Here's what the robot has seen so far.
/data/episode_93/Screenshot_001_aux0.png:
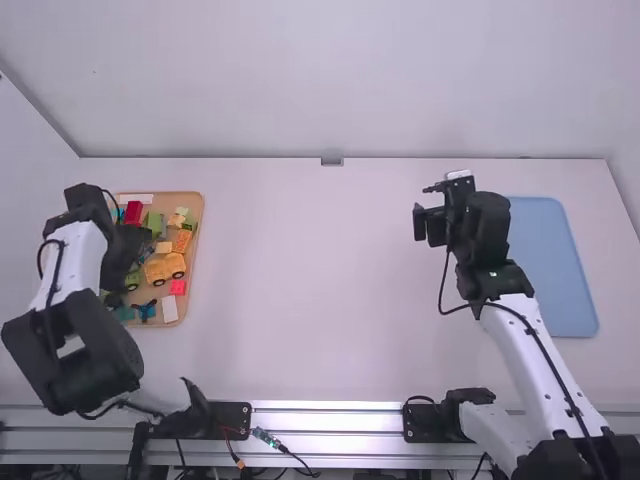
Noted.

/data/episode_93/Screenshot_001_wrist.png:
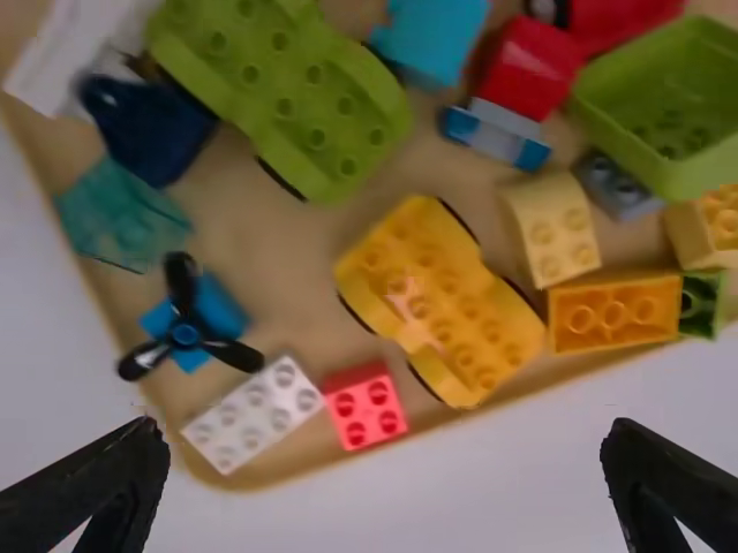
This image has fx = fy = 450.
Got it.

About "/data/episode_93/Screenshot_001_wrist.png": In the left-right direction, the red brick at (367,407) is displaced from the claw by 0.6 centimeters left.
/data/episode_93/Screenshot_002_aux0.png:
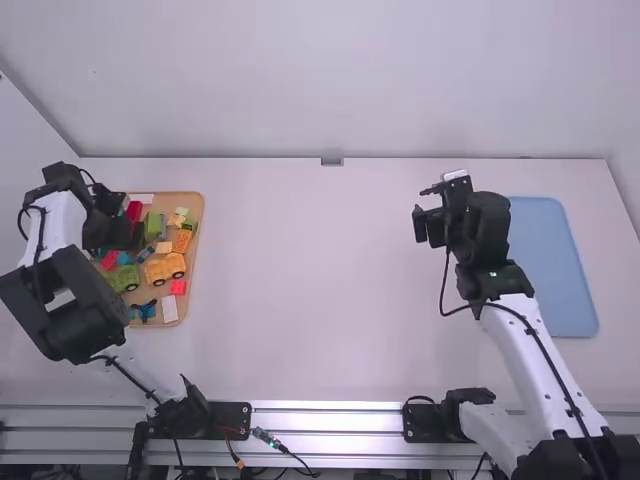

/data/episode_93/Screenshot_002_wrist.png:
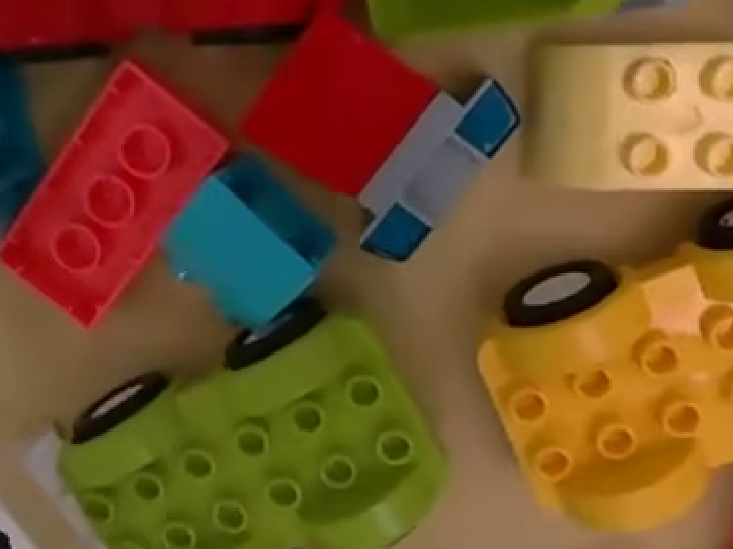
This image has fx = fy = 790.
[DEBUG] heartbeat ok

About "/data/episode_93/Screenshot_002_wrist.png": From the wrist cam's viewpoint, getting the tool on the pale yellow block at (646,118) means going up.
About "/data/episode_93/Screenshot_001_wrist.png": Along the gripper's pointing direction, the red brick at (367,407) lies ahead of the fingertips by 9.2 centimeters.
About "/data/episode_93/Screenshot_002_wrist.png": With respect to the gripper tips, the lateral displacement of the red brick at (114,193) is 6.6 centimeters left.
